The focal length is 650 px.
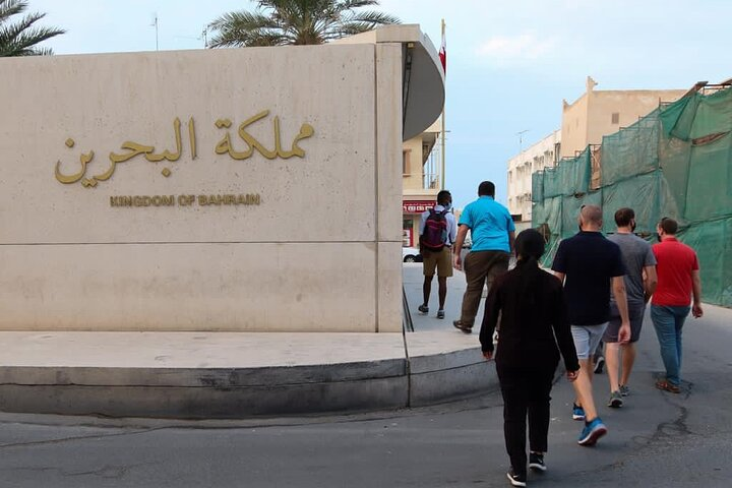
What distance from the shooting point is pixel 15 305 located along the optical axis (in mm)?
7797

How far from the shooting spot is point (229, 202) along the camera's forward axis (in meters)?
7.54

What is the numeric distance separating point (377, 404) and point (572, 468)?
1.91m

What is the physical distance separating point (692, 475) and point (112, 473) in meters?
3.92

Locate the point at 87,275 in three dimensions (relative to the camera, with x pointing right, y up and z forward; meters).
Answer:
(-3.30, -0.37, 7.68)

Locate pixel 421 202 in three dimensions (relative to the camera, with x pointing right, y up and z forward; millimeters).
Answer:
(3166, 2352, 36938)

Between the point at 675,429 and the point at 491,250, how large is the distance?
252 cm

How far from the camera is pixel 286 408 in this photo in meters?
5.67

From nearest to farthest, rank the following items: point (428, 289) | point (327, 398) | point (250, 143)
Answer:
point (327, 398)
point (250, 143)
point (428, 289)

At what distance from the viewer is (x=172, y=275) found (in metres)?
7.59

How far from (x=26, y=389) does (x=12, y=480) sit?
163 centimetres

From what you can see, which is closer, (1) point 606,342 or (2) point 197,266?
(1) point 606,342

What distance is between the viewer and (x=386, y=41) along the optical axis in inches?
288

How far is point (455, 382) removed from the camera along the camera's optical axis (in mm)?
6137

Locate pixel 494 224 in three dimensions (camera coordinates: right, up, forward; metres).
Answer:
(1.39, 0.21, 6.99)

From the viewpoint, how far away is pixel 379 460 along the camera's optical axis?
4.68 metres

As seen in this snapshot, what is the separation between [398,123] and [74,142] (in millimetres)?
3836

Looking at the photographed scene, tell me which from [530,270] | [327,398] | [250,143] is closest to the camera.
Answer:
[530,270]

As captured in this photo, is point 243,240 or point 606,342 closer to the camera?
point 606,342

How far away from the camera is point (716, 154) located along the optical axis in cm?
1297

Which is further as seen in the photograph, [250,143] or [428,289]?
[428,289]

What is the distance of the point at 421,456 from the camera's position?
186 inches

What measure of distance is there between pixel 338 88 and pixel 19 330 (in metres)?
4.79
